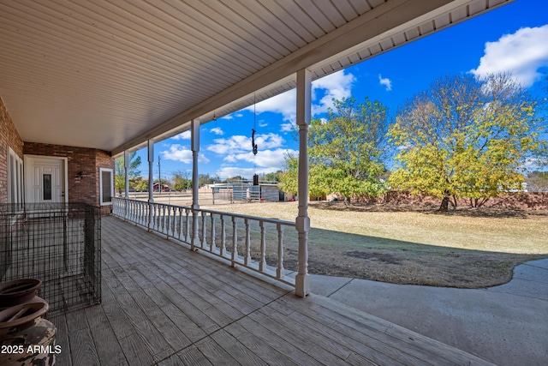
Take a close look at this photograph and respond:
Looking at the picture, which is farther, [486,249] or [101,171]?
[101,171]

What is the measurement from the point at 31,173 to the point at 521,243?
14221 mm

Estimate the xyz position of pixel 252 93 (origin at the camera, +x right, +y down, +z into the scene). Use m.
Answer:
(-0.30, -1.22, 3.14)

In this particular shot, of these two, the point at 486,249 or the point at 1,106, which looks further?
the point at 486,249

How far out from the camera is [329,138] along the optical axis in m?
12.8

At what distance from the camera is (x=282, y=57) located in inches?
103

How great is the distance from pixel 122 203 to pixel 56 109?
4368 millimetres

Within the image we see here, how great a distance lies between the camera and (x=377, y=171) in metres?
11.7

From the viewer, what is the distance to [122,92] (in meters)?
3.51

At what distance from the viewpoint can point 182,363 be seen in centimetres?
150

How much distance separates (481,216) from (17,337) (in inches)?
494

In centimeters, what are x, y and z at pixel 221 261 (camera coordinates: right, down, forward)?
(-82, 121, 360)

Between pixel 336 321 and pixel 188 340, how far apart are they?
120 cm

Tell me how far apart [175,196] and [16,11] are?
16.6m

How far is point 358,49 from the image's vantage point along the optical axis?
2.12 metres

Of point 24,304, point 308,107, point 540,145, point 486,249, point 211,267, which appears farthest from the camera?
point 540,145

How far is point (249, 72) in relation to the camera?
116 inches

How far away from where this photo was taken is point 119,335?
5.82 feet

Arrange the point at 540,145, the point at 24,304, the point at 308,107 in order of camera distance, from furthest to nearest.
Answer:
the point at 540,145 > the point at 308,107 > the point at 24,304

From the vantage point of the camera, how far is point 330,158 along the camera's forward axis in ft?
41.7

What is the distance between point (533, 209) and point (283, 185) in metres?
11.5

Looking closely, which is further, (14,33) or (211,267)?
(211,267)

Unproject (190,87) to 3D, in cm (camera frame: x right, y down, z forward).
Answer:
(-123, -140, 341)
